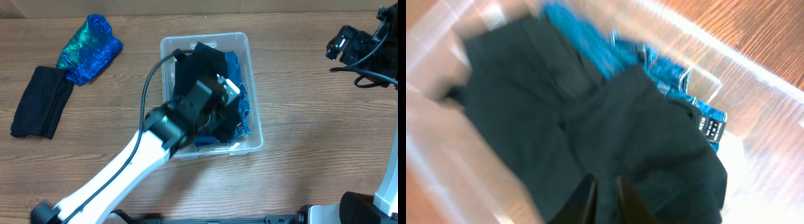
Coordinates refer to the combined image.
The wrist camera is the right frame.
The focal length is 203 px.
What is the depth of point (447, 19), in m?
0.41
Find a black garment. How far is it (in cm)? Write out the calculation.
Position in the image: (592, 124)
Edges: (470, 119), (698, 119)
Size in the image = 698 - 470 = 228 px
Physical size ≈ 26.1 cm
Distance from the camera = focal length * physical size / size in the image = 203 * 26.1 / 228 = 23.2 cm
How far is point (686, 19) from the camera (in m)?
0.33
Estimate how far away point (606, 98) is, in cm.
22.1
